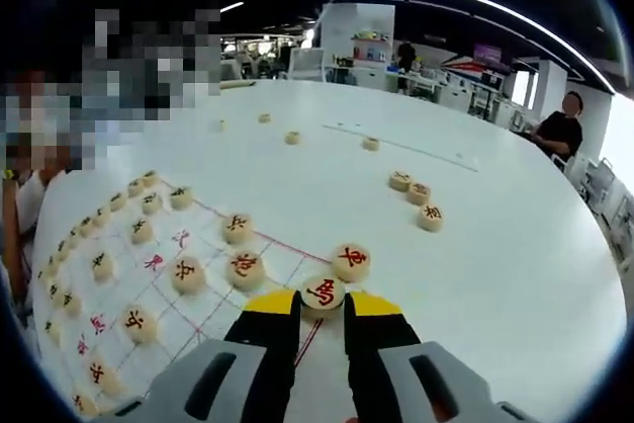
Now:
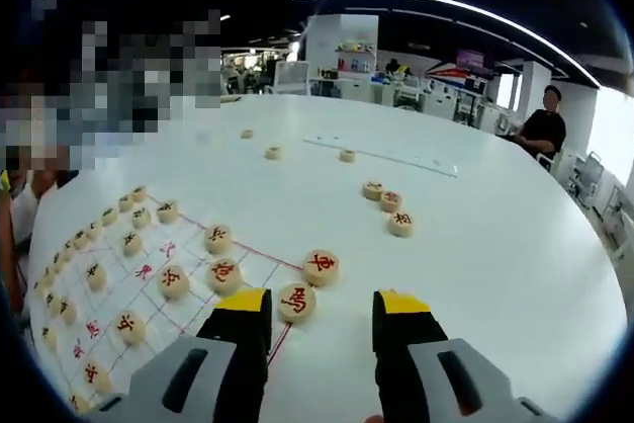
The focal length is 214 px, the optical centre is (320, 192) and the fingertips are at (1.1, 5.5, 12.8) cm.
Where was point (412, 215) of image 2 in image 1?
[441, 209]
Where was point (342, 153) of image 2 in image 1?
[365, 140]
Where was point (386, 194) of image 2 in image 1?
[415, 186]
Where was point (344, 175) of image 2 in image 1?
[368, 164]
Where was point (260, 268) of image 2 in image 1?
[284, 261]
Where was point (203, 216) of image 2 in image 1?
[220, 203]
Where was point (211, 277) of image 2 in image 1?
[231, 271]
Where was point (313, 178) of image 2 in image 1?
[337, 166]
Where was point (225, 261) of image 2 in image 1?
[247, 253]
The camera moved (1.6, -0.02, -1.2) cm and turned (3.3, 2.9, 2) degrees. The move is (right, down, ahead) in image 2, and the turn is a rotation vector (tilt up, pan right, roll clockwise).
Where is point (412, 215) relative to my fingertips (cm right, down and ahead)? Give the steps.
Match in image 1: (441, 209)
Lens distortion: too large to triangulate
Depth ≈ 22.4 cm
Right of the camera ≈ 10.3 cm
Down from the camera ≈ 2.5 cm
Offset = (right, down, depth) − fingertips = (10.3, 2.5, 22.4) − (1.1, 5.5, 12.8) = (9.2, -3.0, 9.6) cm
Between the fingers? no
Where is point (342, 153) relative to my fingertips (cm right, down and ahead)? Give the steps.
Match in image 1: (365, 140)
Lens distortion: too large to triangulate
Depth ≈ 33.4 cm
Right of the camera ≈ 3.4 cm
Down from the camera ≈ -6.3 cm
Offset = (right, down, depth) − fingertips = (3.4, -6.3, 33.4) − (1.1, 5.5, 12.8) = (2.3, -11.8, 20.6) cm
Between the fingers? no
